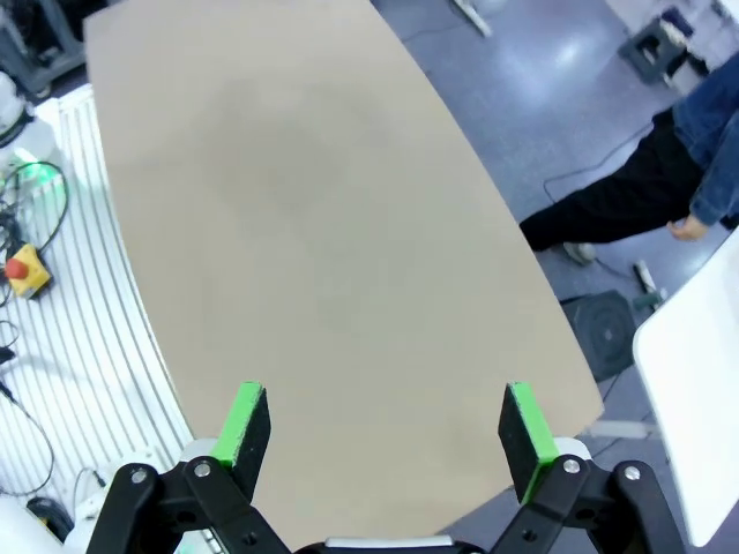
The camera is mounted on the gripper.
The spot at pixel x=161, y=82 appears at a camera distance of sixty-three centimetres.
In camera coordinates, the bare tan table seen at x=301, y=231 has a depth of sixty-one centimetres.
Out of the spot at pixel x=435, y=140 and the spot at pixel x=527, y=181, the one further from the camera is the spot at pixel x=527, y=181.
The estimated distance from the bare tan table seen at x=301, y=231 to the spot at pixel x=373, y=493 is thirty-nine centimetres.
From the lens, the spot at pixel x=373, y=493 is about fifty-four centimetres away.
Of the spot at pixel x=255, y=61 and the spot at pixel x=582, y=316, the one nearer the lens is the spot at pixel x=255, y=61.
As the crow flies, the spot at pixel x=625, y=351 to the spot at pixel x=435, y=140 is one hundred centimetres.
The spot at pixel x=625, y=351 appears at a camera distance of one hundred twenty centimetres.
